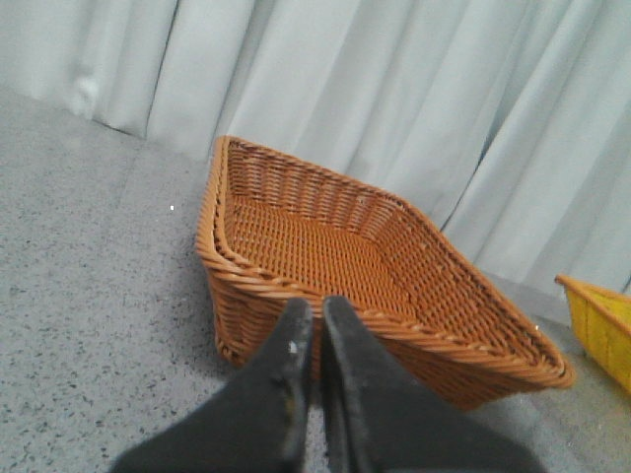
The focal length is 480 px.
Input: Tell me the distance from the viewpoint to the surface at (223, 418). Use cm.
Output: 6.2 centimetres
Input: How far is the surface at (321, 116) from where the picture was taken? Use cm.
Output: 62.7 centimetres
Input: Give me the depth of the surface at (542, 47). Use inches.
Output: 25.0 inches
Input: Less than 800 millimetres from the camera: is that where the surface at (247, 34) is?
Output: yes
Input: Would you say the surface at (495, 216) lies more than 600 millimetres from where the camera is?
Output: yes
